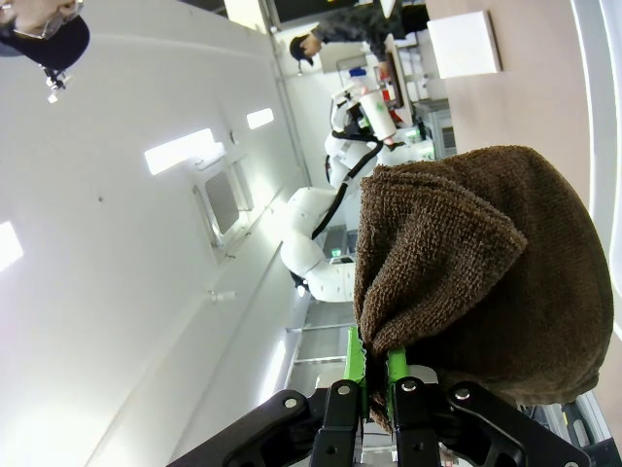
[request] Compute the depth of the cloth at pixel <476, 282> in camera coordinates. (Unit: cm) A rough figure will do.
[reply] Approximately 11 cm
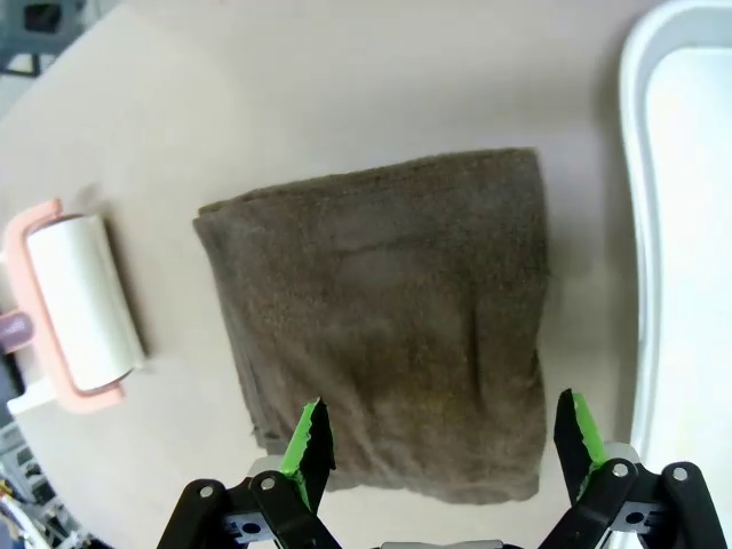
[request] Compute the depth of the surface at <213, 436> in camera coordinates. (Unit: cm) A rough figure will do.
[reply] Approximately 26 cm
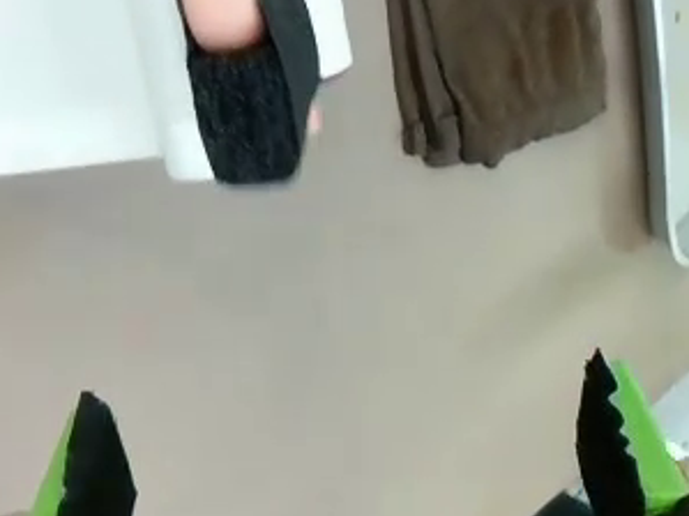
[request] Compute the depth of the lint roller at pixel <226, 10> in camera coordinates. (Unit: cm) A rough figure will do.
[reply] Approximately 16 cm
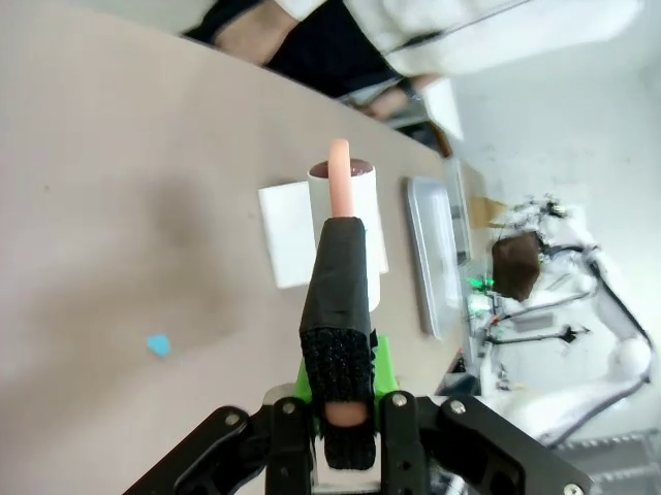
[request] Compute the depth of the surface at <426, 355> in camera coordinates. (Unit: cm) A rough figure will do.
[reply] Approximately 77 cm
